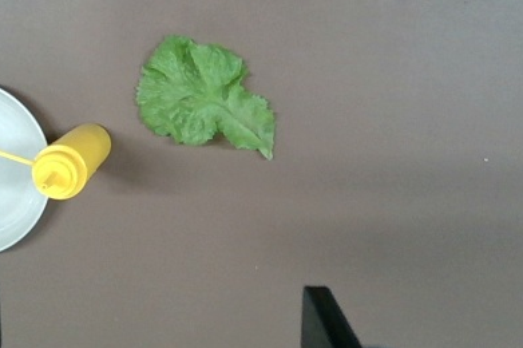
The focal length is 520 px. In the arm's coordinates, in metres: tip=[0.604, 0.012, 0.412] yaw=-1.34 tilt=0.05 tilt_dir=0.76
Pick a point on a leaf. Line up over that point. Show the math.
Leaf: at (193, 99)
Going straight down, the gripper lands at: (185, 138)
Gap right in the image ~ 0.010 m
Gap up in the image ~ 0.041 m
Image right, in the arm's axes = (cos(yaw), sin(yaw)) = (cos(-1.34), sin(-1.34)) = (0.229, -0.973)
Image up, in the arm's axes = (-sin(yaw), cos(yaw)) = (0.973, 0.229)
Move = gap right * image right + gap up * image up = 0.010 * (0.229, -0.973) + 0.041 * (0.973, 0.229) = (0.042, 0.000) m
Target = tip + move = (0.604, 0.012) + (0.042, 0.000) = (0.646, 0.012) m
Length of the move = sqrt(0.042**2 + 0.000**2) = 0.042 m
Lined up already (within 0.02 m)? 0.042 >= 0.02, so no
